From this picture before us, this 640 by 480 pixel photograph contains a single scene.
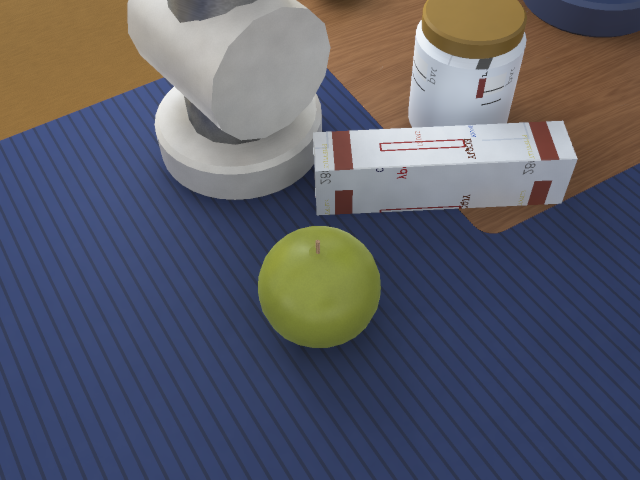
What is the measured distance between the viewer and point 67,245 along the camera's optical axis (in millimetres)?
517

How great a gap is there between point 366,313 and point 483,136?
16.9cm

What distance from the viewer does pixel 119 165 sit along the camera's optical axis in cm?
56.7

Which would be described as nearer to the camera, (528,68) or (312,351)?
(312,351)

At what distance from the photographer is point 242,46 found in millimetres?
441

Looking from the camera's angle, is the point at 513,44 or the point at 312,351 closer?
the point at 312,351

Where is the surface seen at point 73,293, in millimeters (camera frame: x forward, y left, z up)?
(491, 169, -37)

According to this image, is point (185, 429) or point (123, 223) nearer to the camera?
point (185, 429)

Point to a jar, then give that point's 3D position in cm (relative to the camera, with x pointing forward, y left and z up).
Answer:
[466,62], at (50.0, -10.2, 12.4)

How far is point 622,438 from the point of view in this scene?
1.372 ft

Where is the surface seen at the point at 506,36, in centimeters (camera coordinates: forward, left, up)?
(49.0, -12.8, 13.9)

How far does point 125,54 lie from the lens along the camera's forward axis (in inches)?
40.15

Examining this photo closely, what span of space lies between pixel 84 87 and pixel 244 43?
65.4 cm

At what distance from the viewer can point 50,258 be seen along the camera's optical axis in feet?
1.673

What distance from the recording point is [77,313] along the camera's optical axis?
1.576 ft

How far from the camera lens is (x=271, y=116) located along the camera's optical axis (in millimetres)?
499

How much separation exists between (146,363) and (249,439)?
3.37 inches

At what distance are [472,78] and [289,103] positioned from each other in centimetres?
13.0
